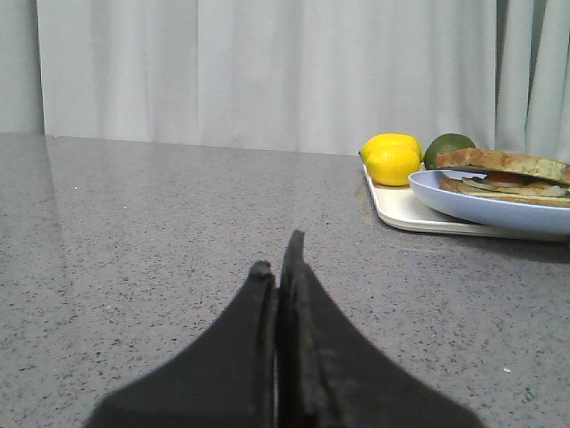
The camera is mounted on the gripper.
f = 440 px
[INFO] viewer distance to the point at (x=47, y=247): 0.38 m
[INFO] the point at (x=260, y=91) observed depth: 0.76 m
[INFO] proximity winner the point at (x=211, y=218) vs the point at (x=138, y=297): the point at (x=138, y=297)
